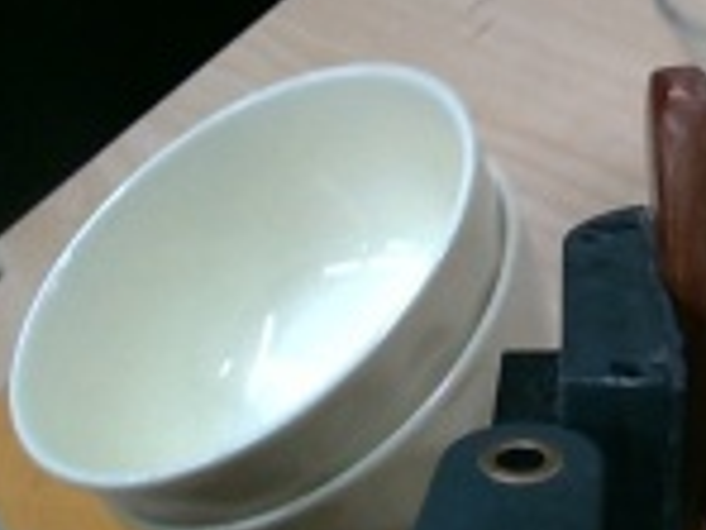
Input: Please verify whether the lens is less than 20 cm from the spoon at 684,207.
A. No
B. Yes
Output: B. Yes
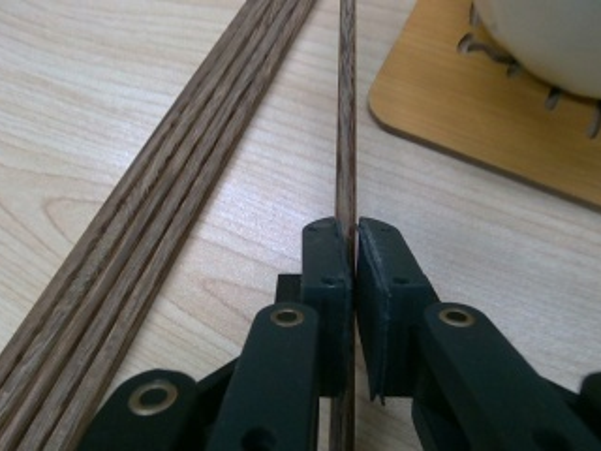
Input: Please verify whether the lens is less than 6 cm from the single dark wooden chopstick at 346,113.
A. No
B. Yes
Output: A. No
